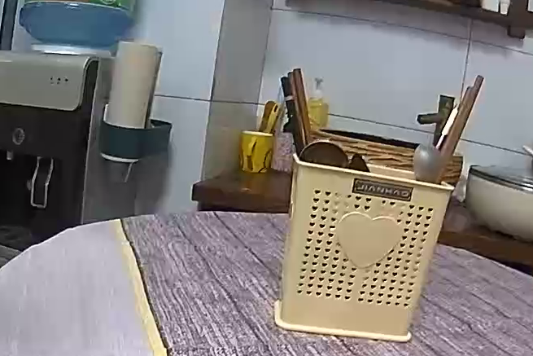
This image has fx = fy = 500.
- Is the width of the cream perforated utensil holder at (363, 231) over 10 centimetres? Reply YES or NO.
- YES
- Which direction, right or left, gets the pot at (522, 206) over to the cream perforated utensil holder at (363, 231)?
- left
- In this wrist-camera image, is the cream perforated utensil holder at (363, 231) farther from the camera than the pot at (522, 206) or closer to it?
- closer
